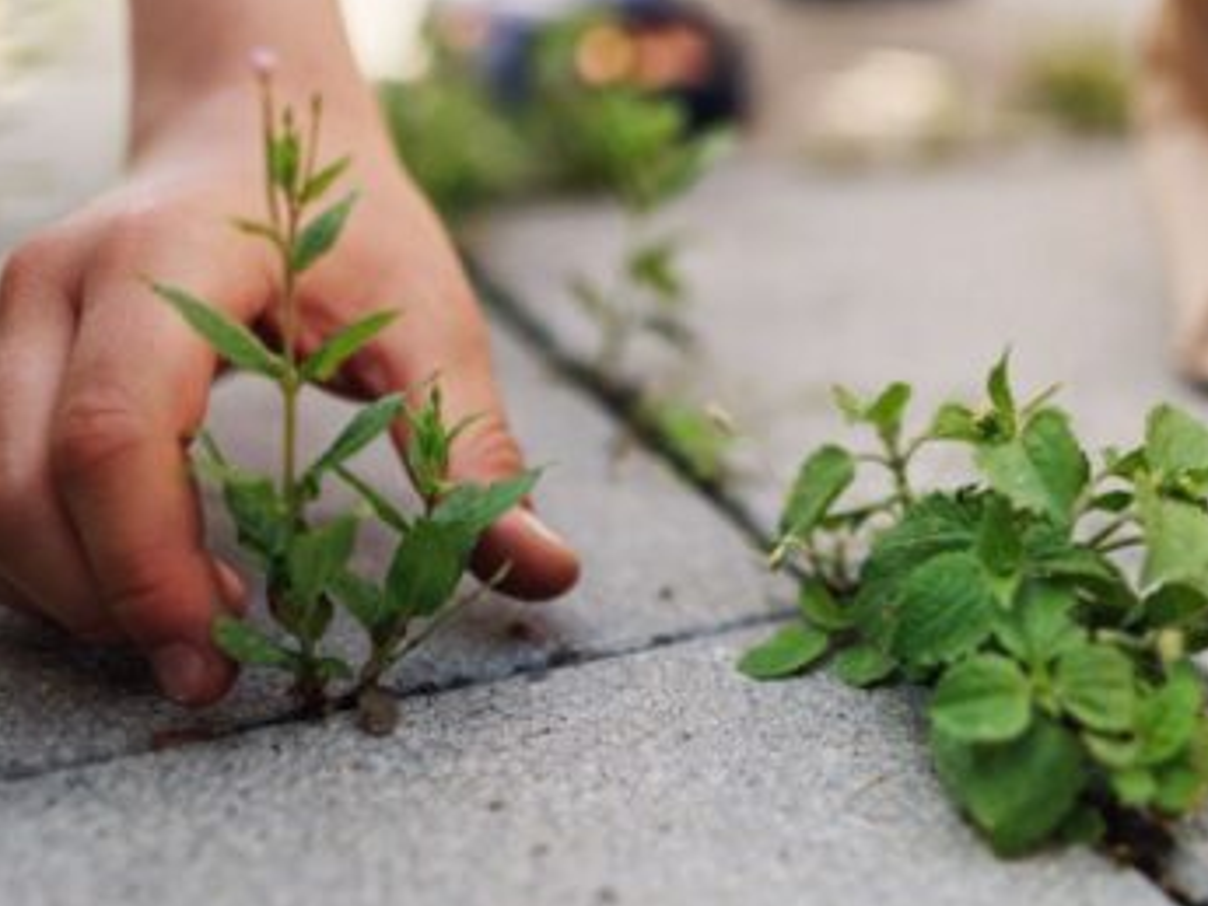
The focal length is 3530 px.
Prompt: The small seedling at [295, 480] — how wide is it in reality?
[A] 8.5 cm
[B] 6.0 cm
Response: [B]

Prompt: What's the end-to-end length of the small seedling at [295, 480]?
[A] 11.9 cm
[B] 24.4 cm
[C] 2.8 cm
[D] 5.8 cm
Response: [A]

Prompt: The small seedling at [295, 480] — depth?
[A] 63.8 cm
[B] 125.3 cm
Response: [A]

